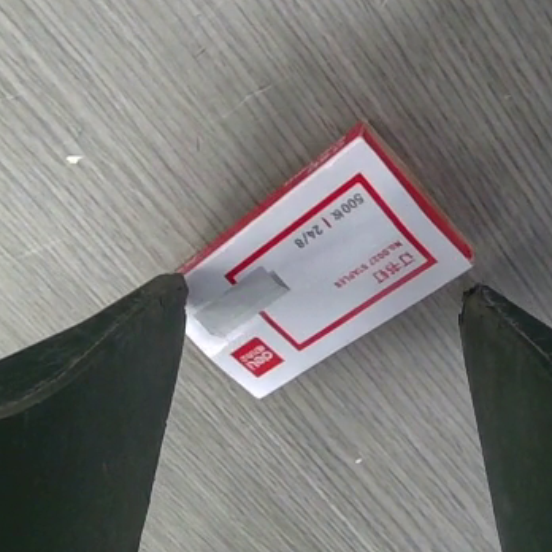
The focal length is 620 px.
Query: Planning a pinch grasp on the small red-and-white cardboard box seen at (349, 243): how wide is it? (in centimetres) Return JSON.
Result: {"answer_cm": 4.0}
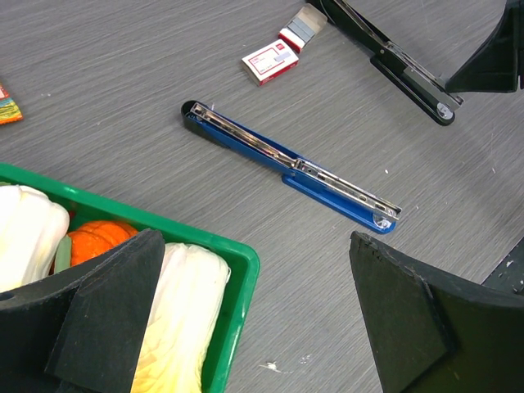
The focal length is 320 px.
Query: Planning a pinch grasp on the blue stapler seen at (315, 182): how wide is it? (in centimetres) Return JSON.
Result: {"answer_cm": 3.3}
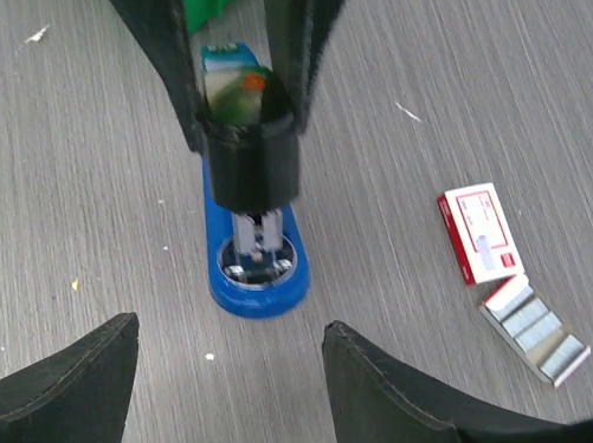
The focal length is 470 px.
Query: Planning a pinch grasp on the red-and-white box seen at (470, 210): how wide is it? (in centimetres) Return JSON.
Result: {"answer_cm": 4.1}
